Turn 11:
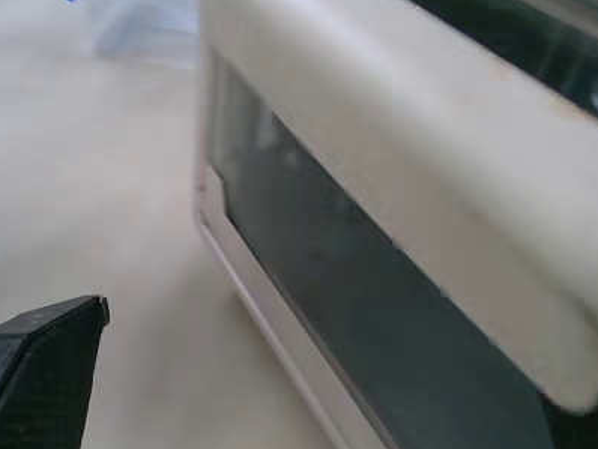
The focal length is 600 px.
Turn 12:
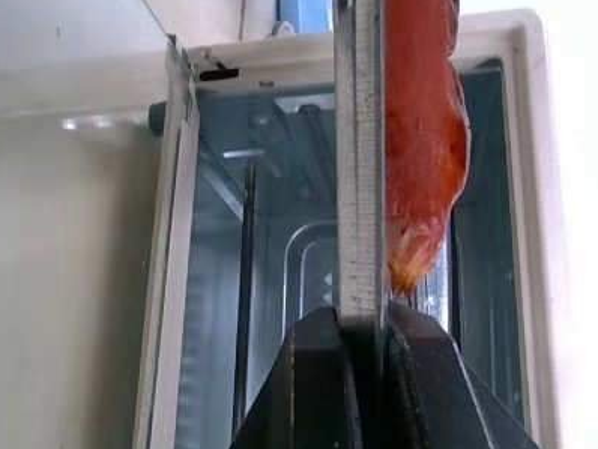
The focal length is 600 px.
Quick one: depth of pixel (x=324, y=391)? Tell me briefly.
It's 6.7 centimetres away.
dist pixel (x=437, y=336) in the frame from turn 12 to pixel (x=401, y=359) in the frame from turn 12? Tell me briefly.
My estimate is 0.8 centimetres.
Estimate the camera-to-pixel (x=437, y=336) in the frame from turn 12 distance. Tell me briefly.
Close to 7.8 centimetres.
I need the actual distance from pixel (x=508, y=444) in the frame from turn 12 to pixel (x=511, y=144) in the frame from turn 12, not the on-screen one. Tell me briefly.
Estimated: 19.6 centimetres.
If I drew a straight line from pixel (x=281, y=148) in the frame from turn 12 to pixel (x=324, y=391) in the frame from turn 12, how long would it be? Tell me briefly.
26.1 centimetres
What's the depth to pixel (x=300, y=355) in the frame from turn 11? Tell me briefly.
Close to 18.9 centimetres.
